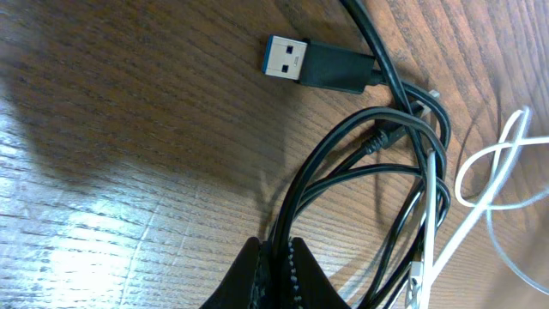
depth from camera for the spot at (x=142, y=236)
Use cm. 9.8 cm
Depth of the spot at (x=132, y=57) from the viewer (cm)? 7.5 cm
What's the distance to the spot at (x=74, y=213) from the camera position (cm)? 8.4 cm
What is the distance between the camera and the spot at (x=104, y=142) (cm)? 8.0 cm
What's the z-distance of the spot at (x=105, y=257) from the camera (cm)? 9.4 cm
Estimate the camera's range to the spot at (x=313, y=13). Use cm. 9.5 cm
